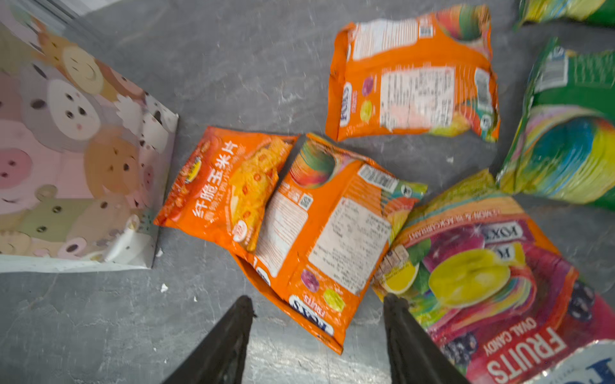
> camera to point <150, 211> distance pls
10.3in
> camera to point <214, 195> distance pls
9.4in
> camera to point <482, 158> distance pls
7.7in
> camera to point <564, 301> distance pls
5.2in
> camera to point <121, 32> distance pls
17.8in
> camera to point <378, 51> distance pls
8.4in
